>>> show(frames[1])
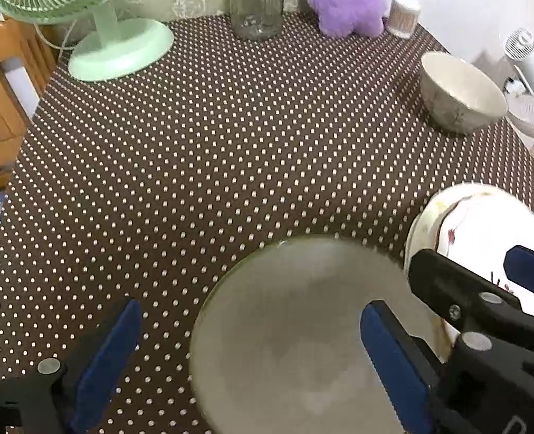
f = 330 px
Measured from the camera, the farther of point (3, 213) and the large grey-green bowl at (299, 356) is point (3, 213).
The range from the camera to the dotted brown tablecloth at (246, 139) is 13.0in.
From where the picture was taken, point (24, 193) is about 11.0in away.
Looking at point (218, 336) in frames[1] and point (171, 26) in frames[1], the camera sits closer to point (218, 336) in frames[1].
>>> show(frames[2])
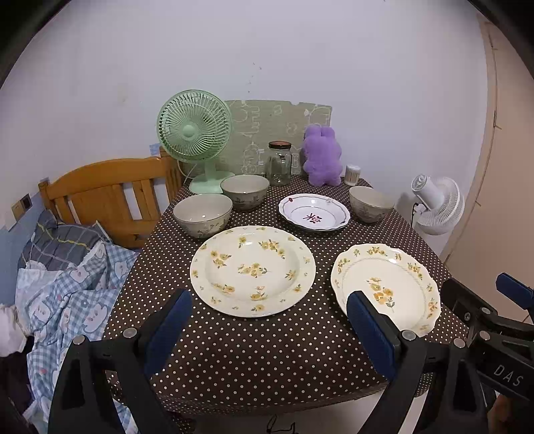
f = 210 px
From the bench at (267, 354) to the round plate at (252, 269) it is 6.0in.
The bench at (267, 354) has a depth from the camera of 9.3in.
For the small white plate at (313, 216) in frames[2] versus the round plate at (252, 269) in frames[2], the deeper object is the small white plate.
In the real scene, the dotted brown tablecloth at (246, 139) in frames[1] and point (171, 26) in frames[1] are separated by 12.4in, point to point.
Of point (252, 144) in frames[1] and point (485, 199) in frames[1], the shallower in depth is point (485, 199) in frames[1].
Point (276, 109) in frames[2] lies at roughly 24.6in from the camera.
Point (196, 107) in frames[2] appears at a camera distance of 16.6in.
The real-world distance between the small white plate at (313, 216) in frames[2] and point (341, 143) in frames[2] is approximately 15.9in.
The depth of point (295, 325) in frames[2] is 10.7in.
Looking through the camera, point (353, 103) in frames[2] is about 24.0in away.
